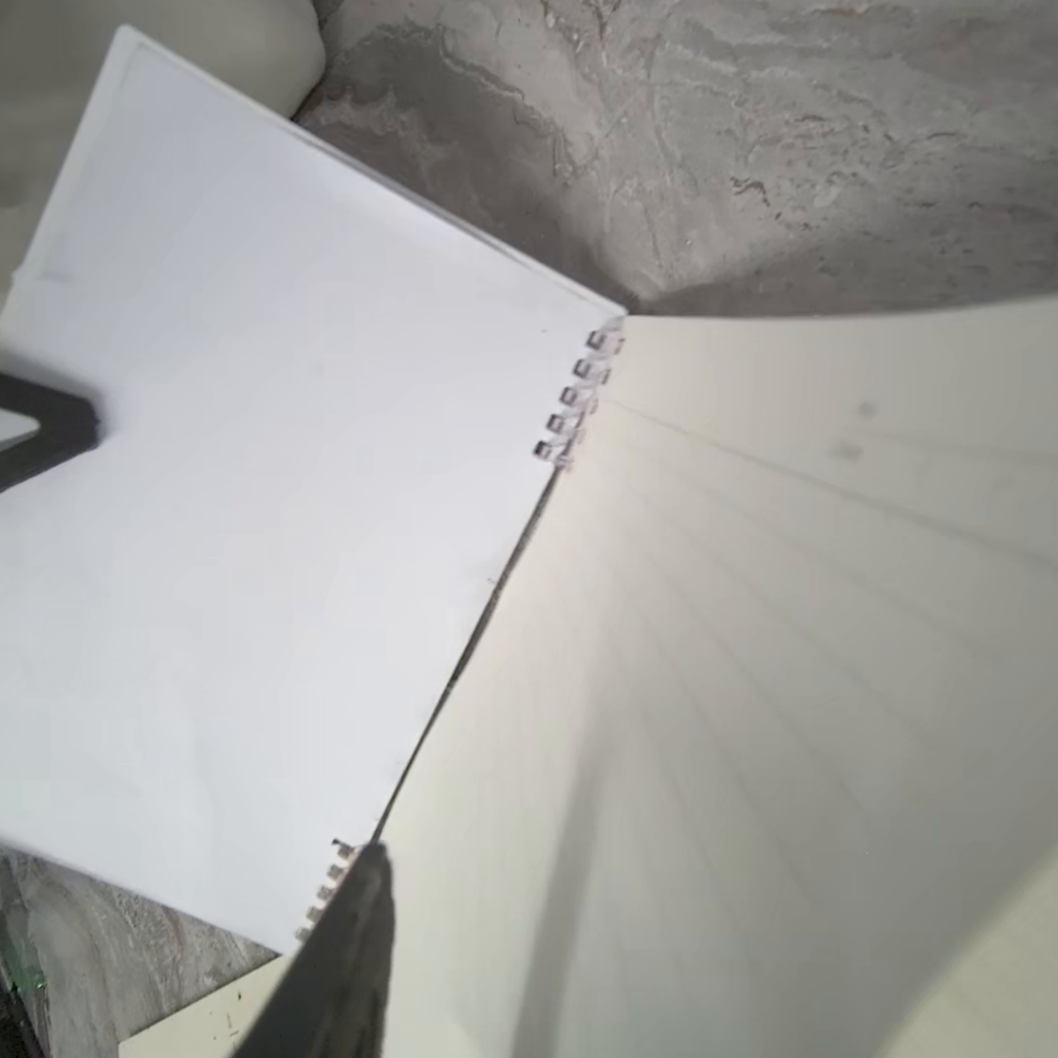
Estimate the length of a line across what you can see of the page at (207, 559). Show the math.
Physical span ≈ 25.7 cm
Edges: (78, 868), (369, 174)
Apparent span = sqrt((369 - 78)^2 + (868 - 174)^2) = 753 px
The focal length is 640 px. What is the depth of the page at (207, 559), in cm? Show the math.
Distance = focal length * physical span / apparent span = 640 * 25.7 / 753 = 21.8 cm
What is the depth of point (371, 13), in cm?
30.6
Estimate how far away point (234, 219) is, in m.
0.207
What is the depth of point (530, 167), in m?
0.238
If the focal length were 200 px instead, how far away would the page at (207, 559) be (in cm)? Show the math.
Distance = focal length * physical span / apparent span = 200 * 25.7 / 753 = 6.8 cm
